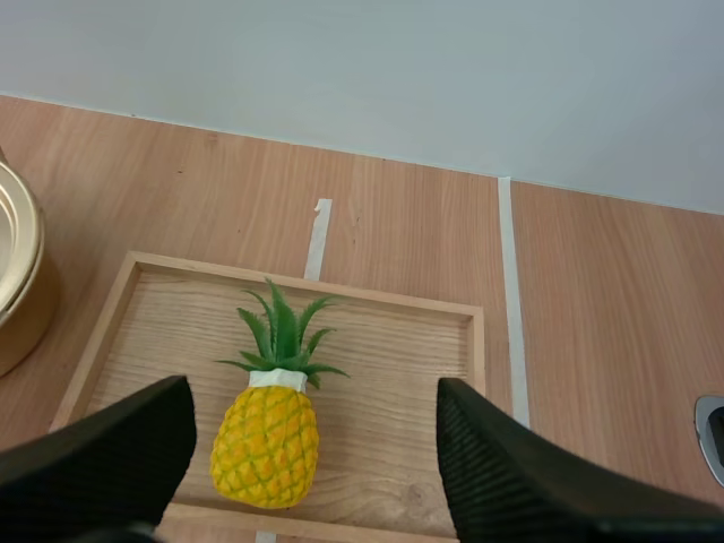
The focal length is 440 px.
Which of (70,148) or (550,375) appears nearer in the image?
(550,375)

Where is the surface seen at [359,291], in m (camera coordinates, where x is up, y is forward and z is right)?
(-0.011, 0.320, -0.004)

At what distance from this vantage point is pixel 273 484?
21.9 cm

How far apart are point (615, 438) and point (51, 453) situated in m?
0.353

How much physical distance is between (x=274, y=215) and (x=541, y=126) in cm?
23.7

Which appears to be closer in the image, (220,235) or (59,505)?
(59,505)

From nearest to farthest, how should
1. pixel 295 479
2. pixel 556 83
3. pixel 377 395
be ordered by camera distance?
pixel 295 479
pixel 377 395
pixel 556 83

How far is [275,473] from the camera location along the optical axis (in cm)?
22.1

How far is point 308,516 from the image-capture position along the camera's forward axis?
26.3cm

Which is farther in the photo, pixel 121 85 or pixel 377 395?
pixel 121 85

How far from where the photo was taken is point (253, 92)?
1.195 feet

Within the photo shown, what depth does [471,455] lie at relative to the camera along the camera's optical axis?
0.290 feet

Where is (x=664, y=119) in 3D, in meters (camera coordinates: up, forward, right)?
(0.126, 0.349, 0.241)

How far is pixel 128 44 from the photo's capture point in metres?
0.334

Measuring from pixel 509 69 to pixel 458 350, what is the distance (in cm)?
21.2

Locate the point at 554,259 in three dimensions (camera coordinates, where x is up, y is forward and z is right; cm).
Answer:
(1.4, 38.7, 16.8)

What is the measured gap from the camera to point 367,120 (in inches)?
14.96

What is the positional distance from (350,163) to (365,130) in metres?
0.034

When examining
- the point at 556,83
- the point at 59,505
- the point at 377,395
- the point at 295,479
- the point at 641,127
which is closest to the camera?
the point at 59,505

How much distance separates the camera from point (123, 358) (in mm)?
293

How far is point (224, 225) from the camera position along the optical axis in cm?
36.1

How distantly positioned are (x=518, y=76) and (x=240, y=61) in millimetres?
213

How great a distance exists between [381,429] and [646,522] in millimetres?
253
